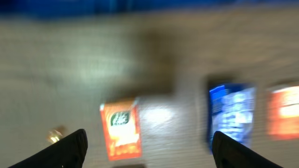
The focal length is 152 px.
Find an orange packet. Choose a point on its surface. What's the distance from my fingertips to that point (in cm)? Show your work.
Where the fingertips would meet: at (146, 140), depth ~ 9.6 cm
Orange packet: at (121, 128), depth ~ 17.0 cm
Ahead = object depth - fingertip depth = 17.0 - 9.6 = 7.4 cm
Right of the fingertips ~ -2.8 cm
Down from the fingertips ~ 1.4 cm
Straight-line distance = sqrt(ahead**2 + right**2 + down**2) = sqrt(7.4**2 + (-2.8)**2 + 1.4**2) = 8.0 cm
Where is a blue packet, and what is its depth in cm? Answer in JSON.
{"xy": [231, 116], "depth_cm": 15.5}
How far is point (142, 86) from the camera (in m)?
0.17
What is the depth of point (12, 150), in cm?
16.6
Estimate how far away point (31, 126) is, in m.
0.16
